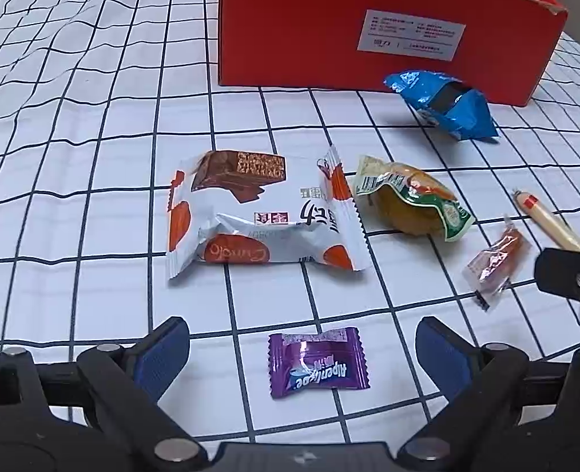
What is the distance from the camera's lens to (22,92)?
27.9cm

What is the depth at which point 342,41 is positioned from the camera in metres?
0.28

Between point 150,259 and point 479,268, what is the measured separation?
16.6 cm

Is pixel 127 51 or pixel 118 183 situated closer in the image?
pixel 118 183

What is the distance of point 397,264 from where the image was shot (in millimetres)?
214

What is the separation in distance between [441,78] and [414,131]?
4.5cm

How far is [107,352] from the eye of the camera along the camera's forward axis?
0.10 m

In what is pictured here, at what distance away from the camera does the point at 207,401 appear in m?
0.16

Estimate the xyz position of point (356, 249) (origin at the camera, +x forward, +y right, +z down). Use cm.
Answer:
(20.0, 3.1, 0.6)

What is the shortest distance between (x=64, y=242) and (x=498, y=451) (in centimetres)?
21.0

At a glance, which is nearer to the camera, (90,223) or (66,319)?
(66,319)

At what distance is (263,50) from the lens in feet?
0.91

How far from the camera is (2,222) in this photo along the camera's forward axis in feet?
0.66

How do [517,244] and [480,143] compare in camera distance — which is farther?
[480,143]

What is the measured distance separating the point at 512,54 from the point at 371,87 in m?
0.12

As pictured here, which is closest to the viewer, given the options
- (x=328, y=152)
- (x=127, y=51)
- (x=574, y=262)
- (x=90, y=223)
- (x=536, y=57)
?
(x=574, y=262)

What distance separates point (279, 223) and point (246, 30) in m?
0.15

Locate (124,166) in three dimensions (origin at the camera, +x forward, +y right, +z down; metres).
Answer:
(0.238, -0.098, -0.040)

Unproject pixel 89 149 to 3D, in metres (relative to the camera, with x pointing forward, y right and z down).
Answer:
(0.244, -0.126, -0.053)

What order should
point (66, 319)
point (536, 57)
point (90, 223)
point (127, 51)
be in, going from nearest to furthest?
point (66, 319)
point (90, 223)
point (536, 57)
point (127, 51)

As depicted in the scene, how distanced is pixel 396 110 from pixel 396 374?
20.1cm

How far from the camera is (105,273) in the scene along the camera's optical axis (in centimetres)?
19.3

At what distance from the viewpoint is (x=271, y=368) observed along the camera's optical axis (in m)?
0.17
